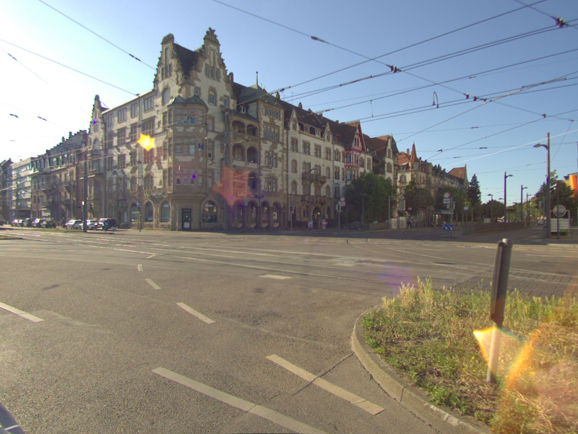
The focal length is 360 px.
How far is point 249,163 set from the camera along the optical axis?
49.2 m

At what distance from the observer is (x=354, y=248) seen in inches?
812

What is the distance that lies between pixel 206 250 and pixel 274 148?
36.3m

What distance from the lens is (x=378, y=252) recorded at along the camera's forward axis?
58.2 ft

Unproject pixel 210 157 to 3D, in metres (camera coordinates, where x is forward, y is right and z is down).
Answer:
(48.43, -10.72, -7.91)

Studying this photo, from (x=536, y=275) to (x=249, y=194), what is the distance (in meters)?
40.6

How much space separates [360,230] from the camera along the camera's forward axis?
45207mm

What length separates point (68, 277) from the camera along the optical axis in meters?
9.38

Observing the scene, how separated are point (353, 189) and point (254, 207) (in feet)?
98.1

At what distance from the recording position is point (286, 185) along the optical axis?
58103 mm

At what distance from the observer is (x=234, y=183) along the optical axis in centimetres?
4805

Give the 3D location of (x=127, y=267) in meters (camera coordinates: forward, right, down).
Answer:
(11.25, -5.17, 1.56)

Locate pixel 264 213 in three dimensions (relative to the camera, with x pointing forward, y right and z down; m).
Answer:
(54.51, -3.78, -0.56)

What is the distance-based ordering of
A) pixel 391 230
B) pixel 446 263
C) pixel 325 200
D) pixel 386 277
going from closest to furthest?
1. pixel 386 277
2. pixel 446 263
3. pixel 391 230
4. pixel 325 200

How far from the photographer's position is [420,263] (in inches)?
521

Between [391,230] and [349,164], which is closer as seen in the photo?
[391,230]

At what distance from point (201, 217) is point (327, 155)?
31940mm

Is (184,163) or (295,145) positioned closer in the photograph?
(184,163)

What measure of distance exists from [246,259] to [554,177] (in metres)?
33.8

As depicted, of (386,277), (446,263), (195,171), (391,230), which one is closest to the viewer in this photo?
(386,277)

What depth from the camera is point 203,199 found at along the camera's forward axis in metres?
44.1

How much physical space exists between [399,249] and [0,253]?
19.5 m

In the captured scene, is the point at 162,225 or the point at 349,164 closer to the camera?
the point at 162,225
